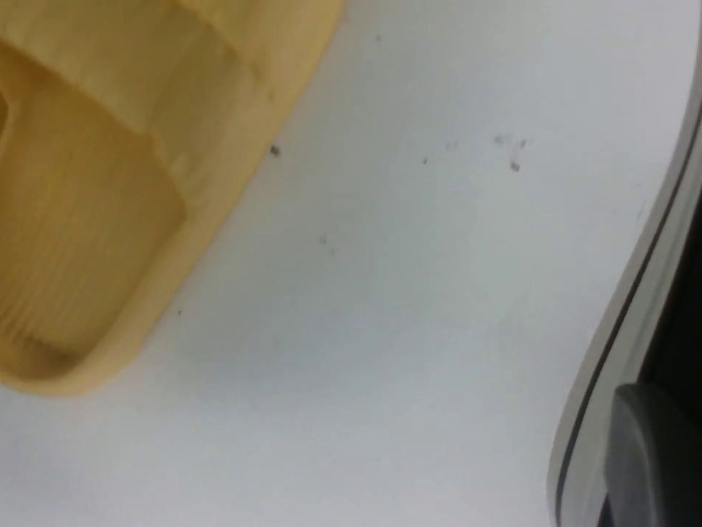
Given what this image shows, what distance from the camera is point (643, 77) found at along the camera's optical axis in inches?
10.54

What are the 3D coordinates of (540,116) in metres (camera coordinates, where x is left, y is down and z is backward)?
(-0.079, -0.061, -0.274)

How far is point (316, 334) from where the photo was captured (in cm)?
28.9

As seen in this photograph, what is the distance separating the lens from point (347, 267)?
28.7 centimetres

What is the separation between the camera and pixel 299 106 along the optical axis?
28.9 centimetres

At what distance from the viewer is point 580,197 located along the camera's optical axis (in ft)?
0.90

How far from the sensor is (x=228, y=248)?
29.4 cm

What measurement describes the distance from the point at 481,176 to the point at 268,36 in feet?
0.34

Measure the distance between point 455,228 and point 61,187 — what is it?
160 millimetres

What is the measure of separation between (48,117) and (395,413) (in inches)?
7.21

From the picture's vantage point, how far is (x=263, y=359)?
0.29 meters

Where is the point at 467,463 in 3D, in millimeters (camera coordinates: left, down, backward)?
(-50, 86, -281)

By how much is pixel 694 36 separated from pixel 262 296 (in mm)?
209

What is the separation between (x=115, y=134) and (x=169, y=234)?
0.148ft

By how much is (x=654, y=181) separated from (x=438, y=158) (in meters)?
0.09

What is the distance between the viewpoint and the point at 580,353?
273 millimetres

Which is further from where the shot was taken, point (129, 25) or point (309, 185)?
point (309, 185)

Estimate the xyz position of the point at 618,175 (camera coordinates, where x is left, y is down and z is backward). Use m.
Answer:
(-0.111, -0.037, -0.270)

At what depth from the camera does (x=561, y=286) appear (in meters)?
0.28

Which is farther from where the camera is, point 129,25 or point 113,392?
point 113,392
